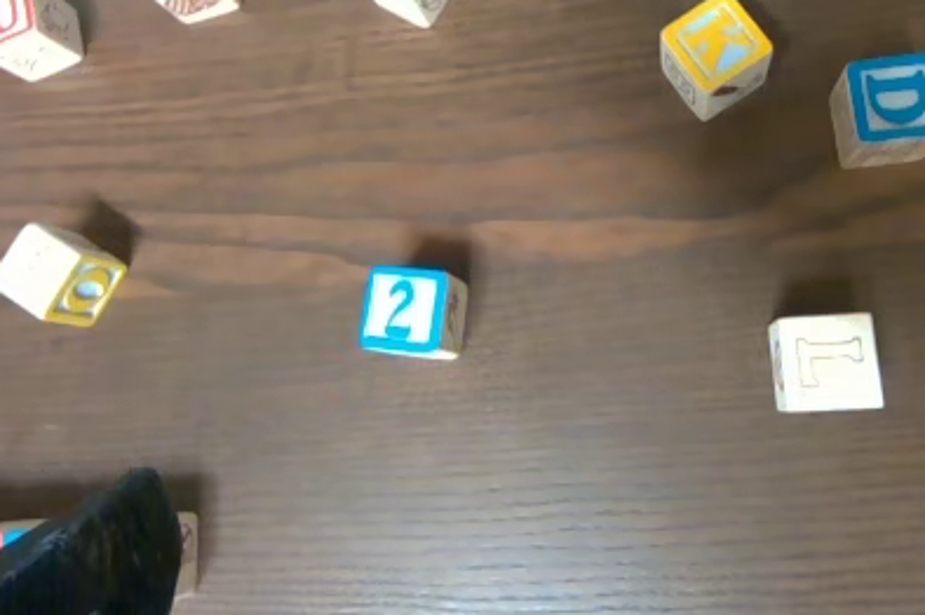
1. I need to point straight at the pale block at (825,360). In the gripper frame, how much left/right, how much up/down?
0.091 m to the right, 0.067 m down
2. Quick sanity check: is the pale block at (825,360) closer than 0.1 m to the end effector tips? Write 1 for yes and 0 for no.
0
